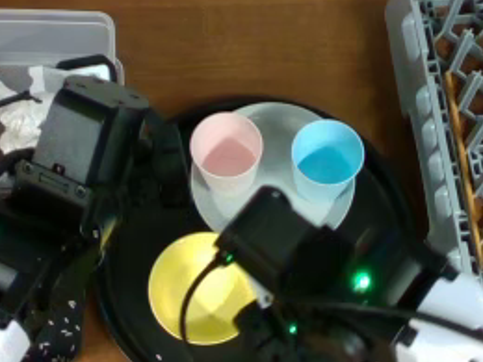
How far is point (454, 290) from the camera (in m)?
0.50
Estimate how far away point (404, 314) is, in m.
0.50
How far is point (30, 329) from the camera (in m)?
0.48
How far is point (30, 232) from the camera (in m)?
0.48
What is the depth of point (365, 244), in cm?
53.8
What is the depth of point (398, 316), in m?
0.50
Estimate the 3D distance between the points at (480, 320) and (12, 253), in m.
0.27
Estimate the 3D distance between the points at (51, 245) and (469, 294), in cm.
24.2
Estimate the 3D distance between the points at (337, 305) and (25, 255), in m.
0.19
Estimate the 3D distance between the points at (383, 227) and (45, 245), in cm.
21.0
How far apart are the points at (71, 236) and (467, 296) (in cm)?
23.2
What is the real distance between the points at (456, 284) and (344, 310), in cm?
6.7
